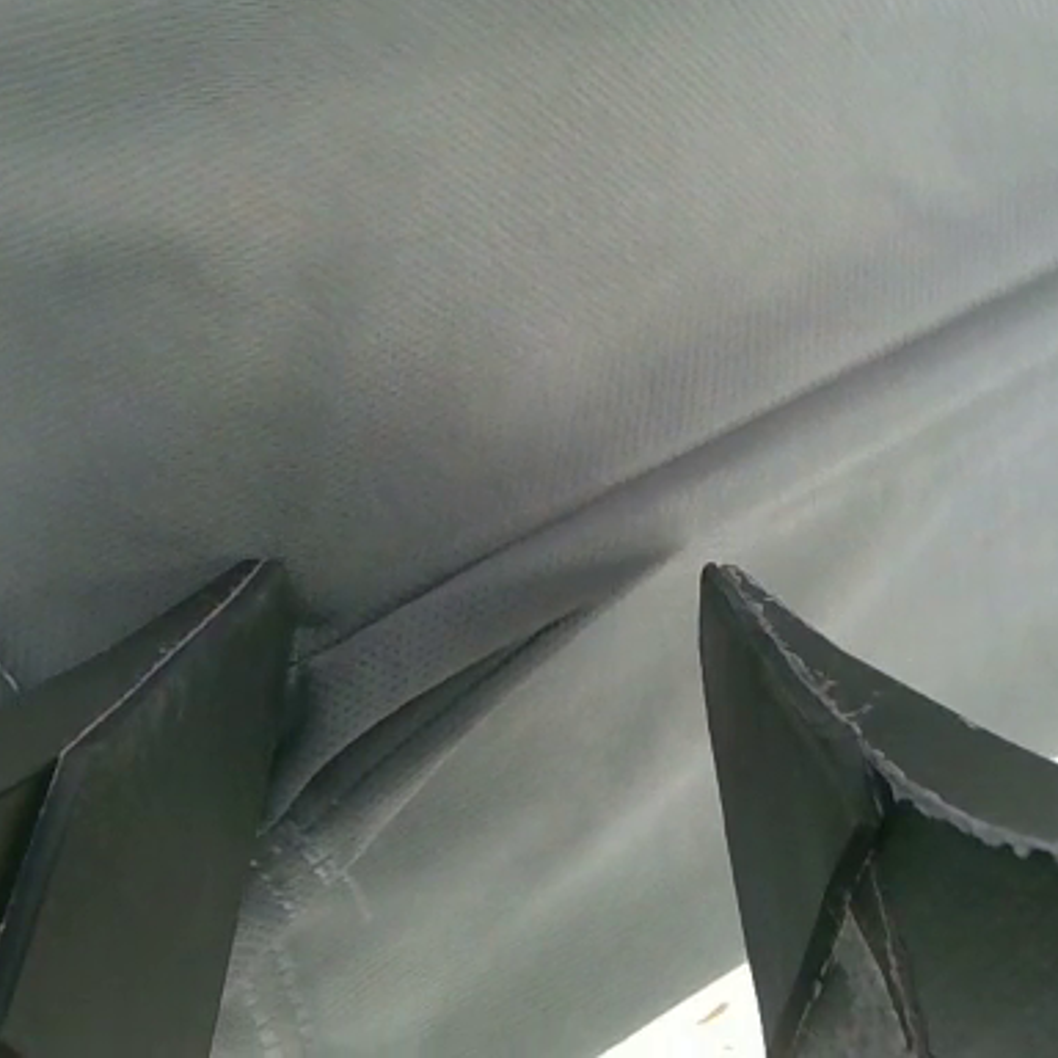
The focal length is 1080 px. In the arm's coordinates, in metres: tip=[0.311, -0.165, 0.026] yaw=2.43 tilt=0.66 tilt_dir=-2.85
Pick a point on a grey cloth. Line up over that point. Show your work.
Grey cloth: at (563, 208)
Going straight down, the gripper lands at: (462, 549)
Gap right in the picture ≈ 0.016 m
Gap up in the picture ≈ 0.049 m
Picture right, in the arm's axes = (cos(yaw), sin(yaw)) = (cos(2.43), sin(2.43)) = (-0.757, 0.653)
Picture up, in the arm's axes = (-sin(yaw), cos(yaw)) = (-0.653, -0.757)
Move = gap right × picture right + gap up × picture up = 0.016 × (-0.757, 0.653) + 0.049 × (-0.653, -0.757) = (-0.044, -0.027) m
New position = tip + move = (0.311, -0.165) + (-0.044, -0.027) = (0.267, -0.192) m
Distance to move = √((-0.044)² + (-0.027)²) = 0.052 m
Already lined up (within 0.02 m)? 0.052 ≥ 0.02, so no
